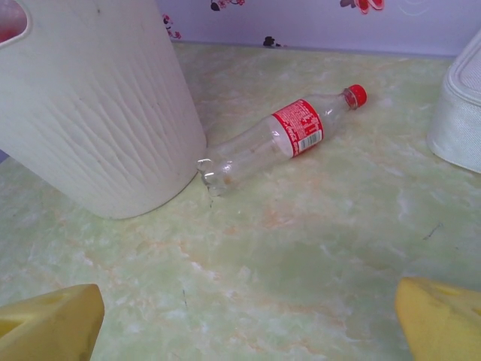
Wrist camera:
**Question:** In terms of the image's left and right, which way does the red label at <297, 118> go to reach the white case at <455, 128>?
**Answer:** right

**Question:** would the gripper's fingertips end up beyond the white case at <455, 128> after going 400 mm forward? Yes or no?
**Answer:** yes

